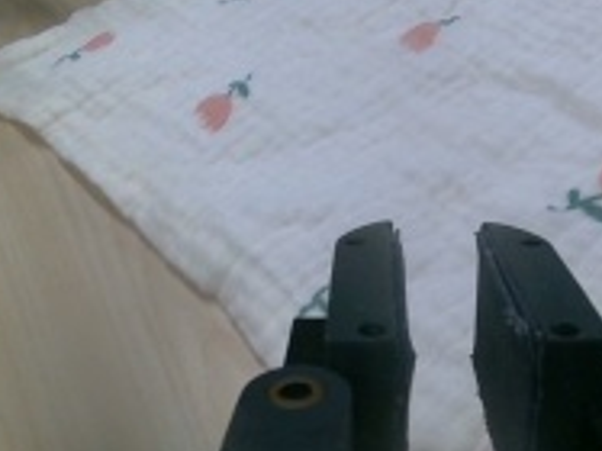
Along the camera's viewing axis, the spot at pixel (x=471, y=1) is twenty-six centimetres out.
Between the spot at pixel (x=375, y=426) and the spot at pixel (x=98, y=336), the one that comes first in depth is the spot at pixel (x=375, y=426).
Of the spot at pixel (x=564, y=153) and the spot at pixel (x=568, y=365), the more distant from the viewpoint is the spot at pixel (x=564, y=153).
